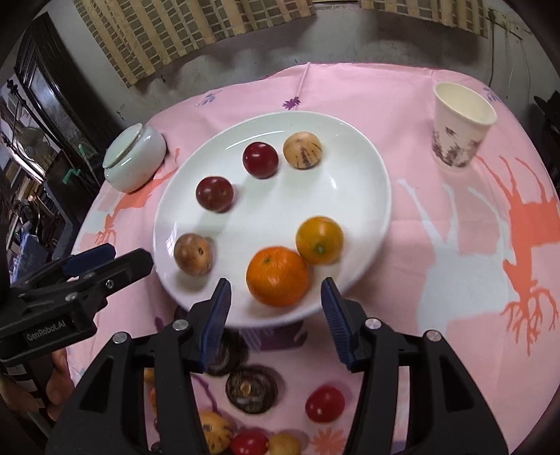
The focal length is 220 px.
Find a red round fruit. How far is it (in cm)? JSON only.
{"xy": [259, 155], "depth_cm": 22.0}
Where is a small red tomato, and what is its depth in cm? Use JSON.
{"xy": [325, 403], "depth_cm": 11.1}
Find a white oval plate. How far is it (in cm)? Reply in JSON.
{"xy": [347, 188], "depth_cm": 20.5}
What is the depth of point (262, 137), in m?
0.265
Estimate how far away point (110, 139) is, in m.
0.953
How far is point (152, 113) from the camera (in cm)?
96.2
